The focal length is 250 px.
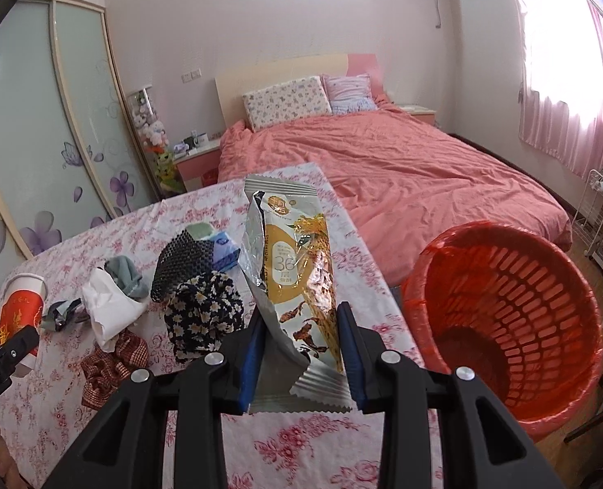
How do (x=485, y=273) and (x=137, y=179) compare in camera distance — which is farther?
(x=137, y=179)

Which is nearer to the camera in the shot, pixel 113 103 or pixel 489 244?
pixel 489 244

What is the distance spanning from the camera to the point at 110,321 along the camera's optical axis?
161mm

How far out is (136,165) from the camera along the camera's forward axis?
72.85 inches

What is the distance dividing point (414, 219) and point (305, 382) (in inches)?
26.89

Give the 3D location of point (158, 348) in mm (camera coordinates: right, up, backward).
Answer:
(-141, -102, -205)

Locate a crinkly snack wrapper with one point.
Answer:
[292, 276]

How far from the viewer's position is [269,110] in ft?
5.82

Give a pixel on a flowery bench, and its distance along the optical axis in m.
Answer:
[304, 444], 0.132 m

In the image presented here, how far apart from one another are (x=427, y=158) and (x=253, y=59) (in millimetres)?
1692

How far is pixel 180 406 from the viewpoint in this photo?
2.04 inches

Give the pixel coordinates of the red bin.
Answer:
(505, 321)

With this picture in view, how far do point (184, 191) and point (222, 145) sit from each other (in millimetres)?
677

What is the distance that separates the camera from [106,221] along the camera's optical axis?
1361 millimetres

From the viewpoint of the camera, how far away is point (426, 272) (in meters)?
0.24

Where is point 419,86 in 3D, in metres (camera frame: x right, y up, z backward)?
(1.258, 1.701, -2.108)

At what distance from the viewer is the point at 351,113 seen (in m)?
1.81

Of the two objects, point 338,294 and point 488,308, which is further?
point 488,308

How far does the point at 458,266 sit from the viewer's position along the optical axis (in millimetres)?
294

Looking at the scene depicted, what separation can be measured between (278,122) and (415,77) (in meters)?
1.62
